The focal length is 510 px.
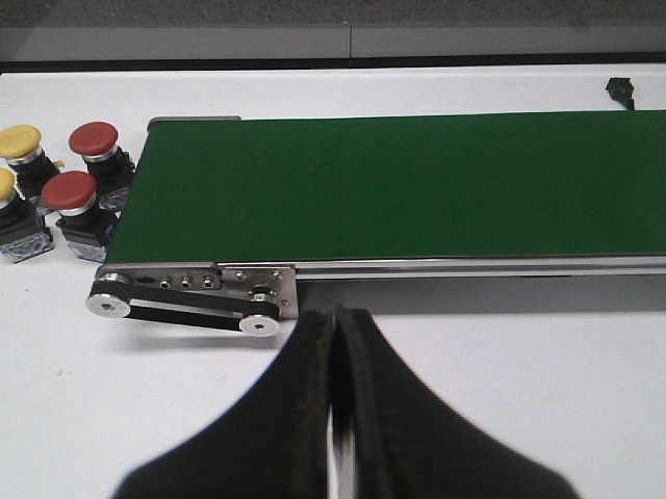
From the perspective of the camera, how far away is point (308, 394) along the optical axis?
0.263 ft

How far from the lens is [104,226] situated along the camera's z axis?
1.338 ft

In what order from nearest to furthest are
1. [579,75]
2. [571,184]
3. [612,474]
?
1. [612,474]
2. [571,184]
3. [579,75]

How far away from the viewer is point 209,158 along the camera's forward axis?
409mm

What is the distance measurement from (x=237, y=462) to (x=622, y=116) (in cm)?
46.3

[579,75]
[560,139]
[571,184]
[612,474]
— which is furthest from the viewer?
[579,75]

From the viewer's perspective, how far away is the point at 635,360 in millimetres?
368

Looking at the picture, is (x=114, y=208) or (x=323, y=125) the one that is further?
(x=114, y=208)

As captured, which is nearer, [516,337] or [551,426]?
[551,426]

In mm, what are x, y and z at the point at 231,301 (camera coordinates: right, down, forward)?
(-69, 51, 346)

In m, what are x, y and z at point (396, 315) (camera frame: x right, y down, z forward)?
(0.049, 0.069, 0.397)

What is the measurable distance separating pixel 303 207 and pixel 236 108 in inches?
9.25

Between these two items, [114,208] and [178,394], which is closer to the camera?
[178,394]

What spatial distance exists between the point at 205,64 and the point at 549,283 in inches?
17.78

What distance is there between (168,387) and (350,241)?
6.45 inches

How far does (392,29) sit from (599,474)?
464mm

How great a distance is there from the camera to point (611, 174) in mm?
387

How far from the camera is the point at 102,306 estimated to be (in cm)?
33.4

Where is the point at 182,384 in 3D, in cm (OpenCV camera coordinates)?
(-10.7, 11.1, 36.2)

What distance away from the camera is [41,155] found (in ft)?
1.419

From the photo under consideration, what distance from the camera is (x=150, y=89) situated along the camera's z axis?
0.585 metres

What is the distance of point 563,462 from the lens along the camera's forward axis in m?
0.326

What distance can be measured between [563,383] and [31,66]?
65.4 cm
